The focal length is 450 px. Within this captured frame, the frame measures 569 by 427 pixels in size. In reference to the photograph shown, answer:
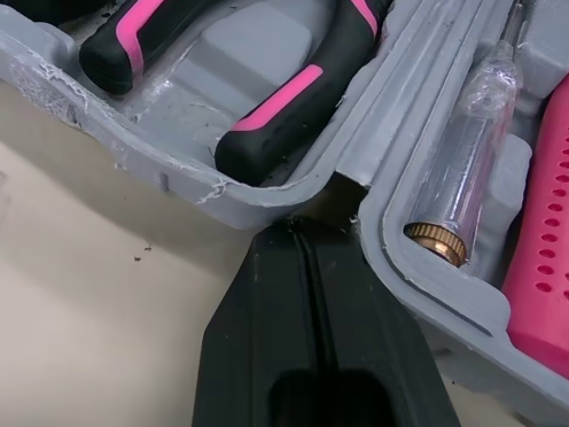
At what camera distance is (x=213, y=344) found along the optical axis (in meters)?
0.067

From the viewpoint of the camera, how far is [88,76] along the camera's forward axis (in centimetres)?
9.2

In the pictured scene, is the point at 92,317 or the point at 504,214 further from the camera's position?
the point at 504,214

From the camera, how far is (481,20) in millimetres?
130

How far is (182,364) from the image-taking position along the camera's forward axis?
8.7 centimetres

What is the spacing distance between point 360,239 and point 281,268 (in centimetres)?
1.7

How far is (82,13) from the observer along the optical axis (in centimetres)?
10.2

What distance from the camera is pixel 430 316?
3.14 inches

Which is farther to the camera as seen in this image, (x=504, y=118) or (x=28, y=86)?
(x=504, y=118)

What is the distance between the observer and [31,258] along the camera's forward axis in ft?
0.291

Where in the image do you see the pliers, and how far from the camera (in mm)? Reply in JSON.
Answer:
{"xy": [363, 25], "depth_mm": 115}

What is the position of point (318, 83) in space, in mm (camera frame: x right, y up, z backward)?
(7, 29, -100)

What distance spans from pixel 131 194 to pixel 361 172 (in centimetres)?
5.0

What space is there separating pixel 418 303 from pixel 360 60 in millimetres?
64

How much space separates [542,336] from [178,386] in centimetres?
6.9

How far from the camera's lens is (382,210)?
0.088 metres

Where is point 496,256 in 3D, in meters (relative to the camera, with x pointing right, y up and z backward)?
(0.049, -0.010, -0.108)
